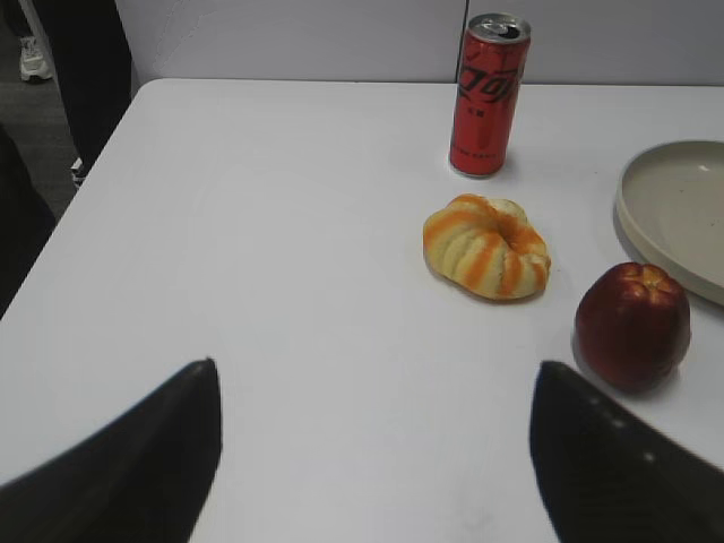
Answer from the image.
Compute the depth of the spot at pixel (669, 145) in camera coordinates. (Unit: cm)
Approximately 54 cm.
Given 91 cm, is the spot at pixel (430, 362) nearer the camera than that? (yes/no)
Yes.
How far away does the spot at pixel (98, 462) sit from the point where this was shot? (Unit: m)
Approximately 0.08 m.
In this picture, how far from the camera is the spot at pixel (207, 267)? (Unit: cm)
Approximately 47 cm.
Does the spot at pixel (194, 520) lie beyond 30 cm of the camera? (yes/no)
No.
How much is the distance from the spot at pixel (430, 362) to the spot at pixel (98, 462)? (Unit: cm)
Approximately 34 cm.
